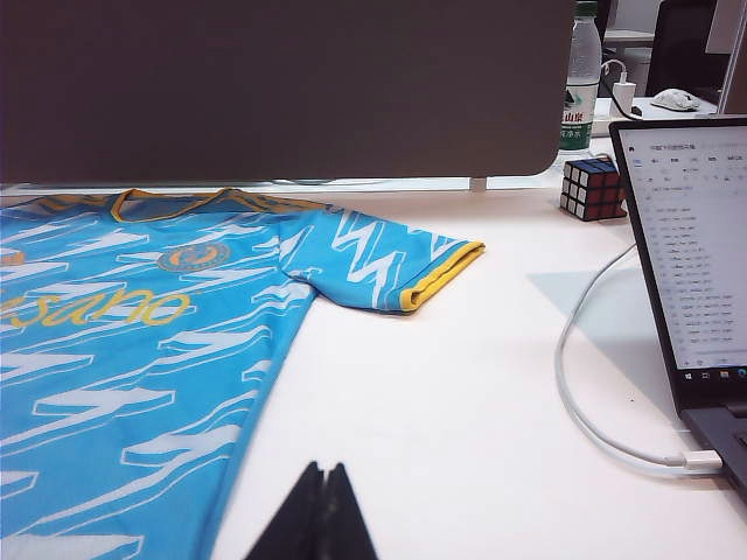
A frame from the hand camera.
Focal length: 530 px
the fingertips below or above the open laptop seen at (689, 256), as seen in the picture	below
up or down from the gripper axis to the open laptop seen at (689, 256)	down
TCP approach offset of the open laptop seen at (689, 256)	10 inches
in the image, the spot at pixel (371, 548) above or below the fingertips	below
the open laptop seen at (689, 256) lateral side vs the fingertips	right
